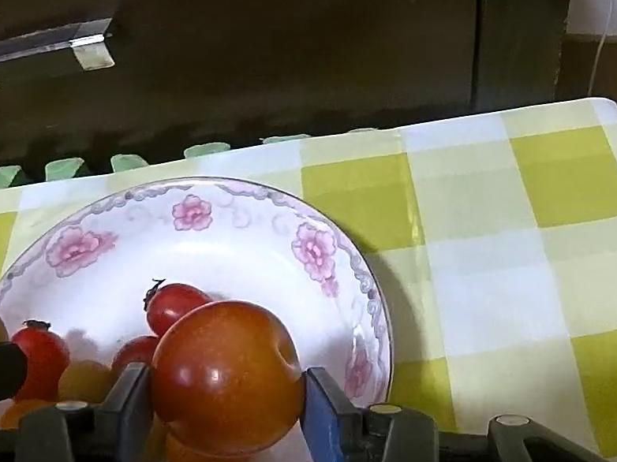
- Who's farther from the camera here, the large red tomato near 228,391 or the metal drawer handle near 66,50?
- the metal drawer handle
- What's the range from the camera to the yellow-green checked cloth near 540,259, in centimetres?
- about 24.3 centimetres
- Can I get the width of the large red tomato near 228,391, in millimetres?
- about 35 millimetres
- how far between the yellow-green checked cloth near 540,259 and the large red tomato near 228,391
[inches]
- about 7.3 inches
